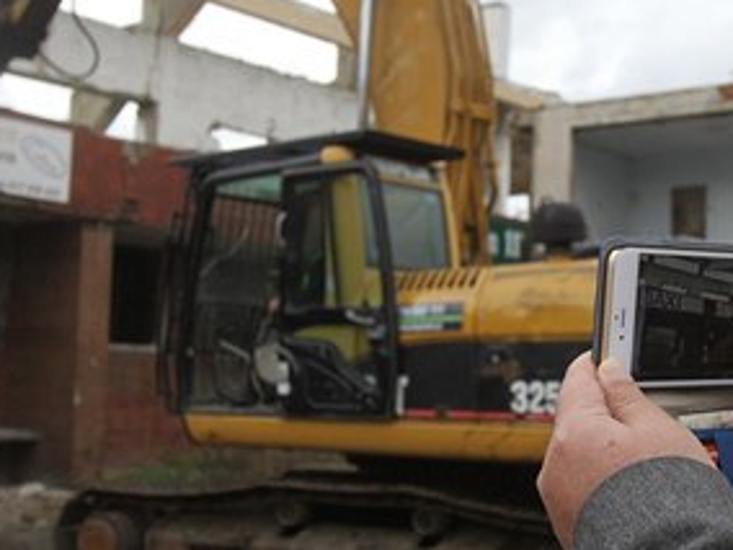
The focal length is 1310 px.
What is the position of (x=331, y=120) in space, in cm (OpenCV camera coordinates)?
(-68, -309, 2641)

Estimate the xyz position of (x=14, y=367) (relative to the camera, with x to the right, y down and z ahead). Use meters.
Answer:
(-4.11, 1.09, 15.85)

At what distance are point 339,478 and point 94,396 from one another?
7.76m

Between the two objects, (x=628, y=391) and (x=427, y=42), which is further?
(x=427, y=42)

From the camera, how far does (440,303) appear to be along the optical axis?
7.17 metres

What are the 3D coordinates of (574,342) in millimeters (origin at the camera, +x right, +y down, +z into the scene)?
(1064, 344, 6658)

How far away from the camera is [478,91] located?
27.5 ft

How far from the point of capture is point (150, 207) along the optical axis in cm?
1580

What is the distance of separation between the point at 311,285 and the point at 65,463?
8315 mm

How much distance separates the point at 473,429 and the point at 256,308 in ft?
6.65

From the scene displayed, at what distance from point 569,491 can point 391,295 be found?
20.3ft

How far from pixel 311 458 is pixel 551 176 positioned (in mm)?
11122

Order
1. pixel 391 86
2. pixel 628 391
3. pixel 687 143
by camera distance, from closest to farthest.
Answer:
pixel 628 391 < pixel 391 86 < pixel 687 143

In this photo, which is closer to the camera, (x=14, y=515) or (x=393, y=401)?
(x=393, y=401)

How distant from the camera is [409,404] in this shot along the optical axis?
7.24m

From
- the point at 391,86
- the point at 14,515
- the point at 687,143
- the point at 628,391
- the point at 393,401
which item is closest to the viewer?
the point at 628,391

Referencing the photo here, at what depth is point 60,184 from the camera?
14731 millimetres

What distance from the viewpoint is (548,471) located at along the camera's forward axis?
1.17 m

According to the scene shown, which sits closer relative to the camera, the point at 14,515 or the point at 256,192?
the point at 256,192

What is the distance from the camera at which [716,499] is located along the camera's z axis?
1.06 meters

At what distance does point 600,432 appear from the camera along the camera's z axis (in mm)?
1140

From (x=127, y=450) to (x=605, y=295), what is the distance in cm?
1515

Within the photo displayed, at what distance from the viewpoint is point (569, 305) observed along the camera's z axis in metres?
6.70
